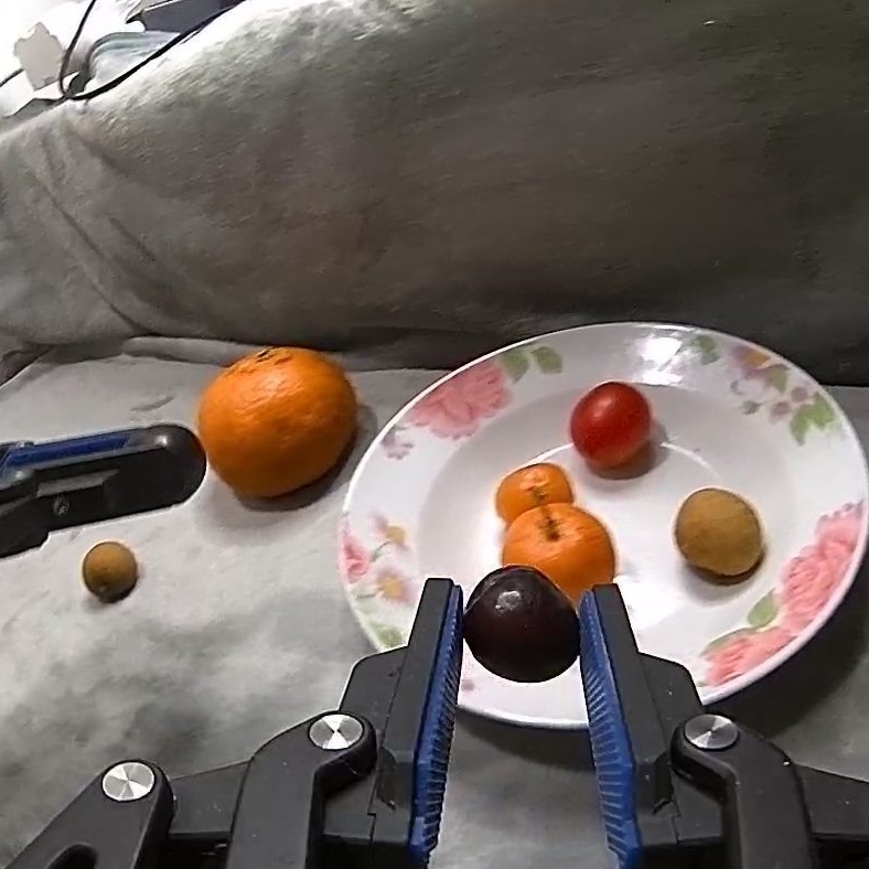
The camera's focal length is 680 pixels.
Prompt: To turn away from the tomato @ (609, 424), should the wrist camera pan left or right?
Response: Left.

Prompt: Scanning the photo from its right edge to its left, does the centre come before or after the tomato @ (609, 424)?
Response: After.

